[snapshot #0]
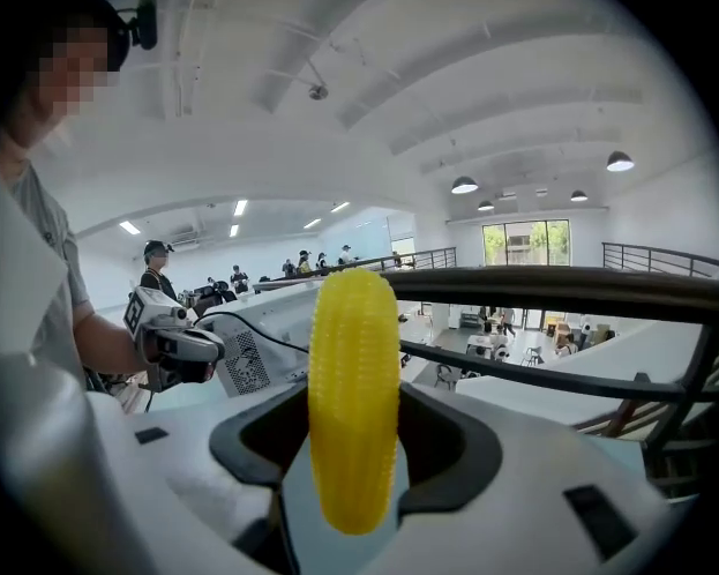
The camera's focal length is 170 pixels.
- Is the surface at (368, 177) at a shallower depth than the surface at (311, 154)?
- Nope
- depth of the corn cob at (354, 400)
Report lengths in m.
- About 0.07 metres
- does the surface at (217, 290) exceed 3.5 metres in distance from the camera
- Nope
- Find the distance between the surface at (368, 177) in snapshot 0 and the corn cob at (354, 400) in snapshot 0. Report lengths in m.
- About 3.89 metres
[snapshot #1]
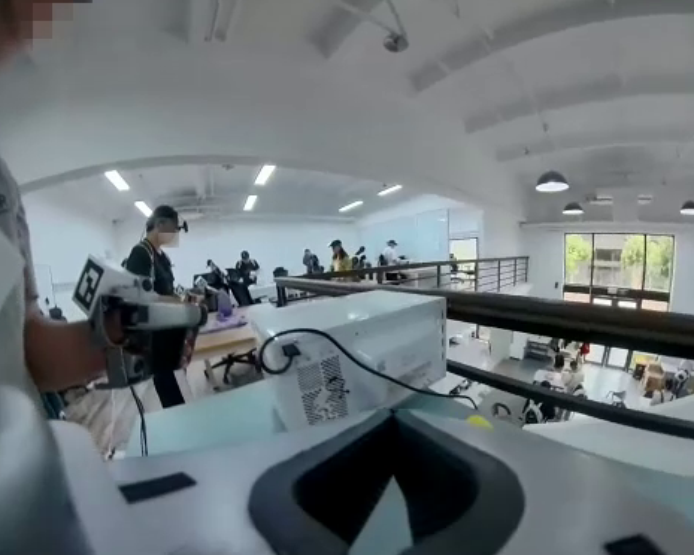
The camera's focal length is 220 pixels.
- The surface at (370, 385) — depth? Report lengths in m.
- About 0.41 metres
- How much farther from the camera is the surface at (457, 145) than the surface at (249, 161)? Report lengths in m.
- About 1.27 metres
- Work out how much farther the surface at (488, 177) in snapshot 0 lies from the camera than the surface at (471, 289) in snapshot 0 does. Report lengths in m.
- About 3.87 metres
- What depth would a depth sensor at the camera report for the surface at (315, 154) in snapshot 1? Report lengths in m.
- About 2.34 metres
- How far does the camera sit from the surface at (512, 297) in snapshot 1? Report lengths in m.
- About 0.41 metres
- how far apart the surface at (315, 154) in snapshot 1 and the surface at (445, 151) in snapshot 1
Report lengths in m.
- About 2.29 metres
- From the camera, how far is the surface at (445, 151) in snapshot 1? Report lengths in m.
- About 3.28 metres
